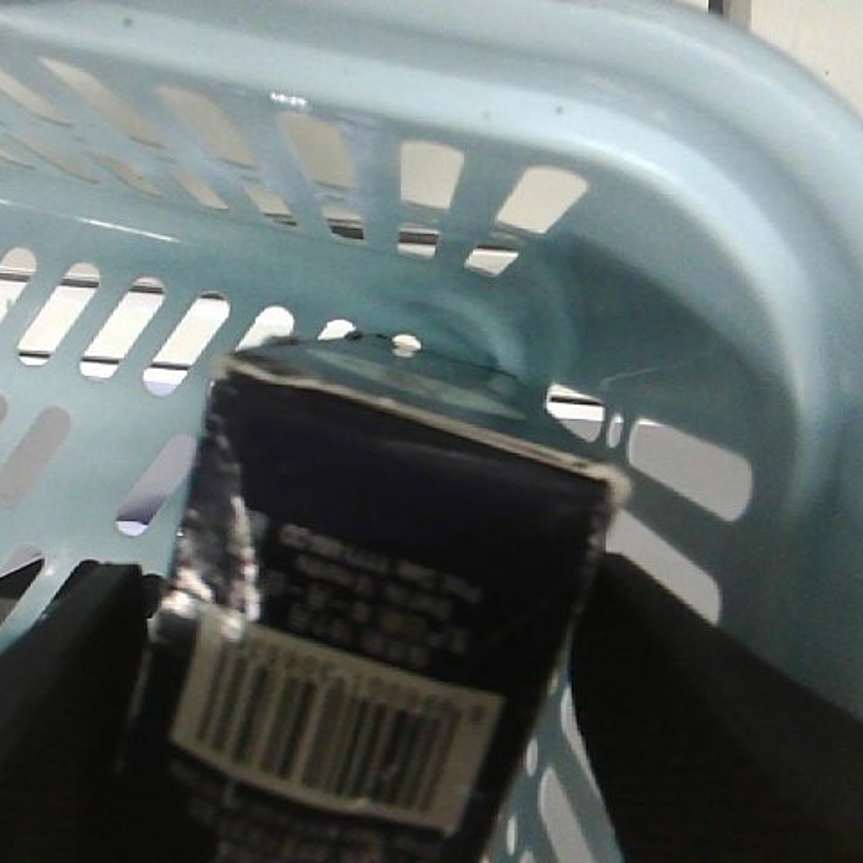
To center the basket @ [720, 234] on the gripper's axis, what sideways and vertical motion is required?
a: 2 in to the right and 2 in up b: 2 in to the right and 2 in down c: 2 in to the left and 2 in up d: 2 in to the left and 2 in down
a

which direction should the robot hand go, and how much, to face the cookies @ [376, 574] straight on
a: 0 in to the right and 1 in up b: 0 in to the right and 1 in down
a

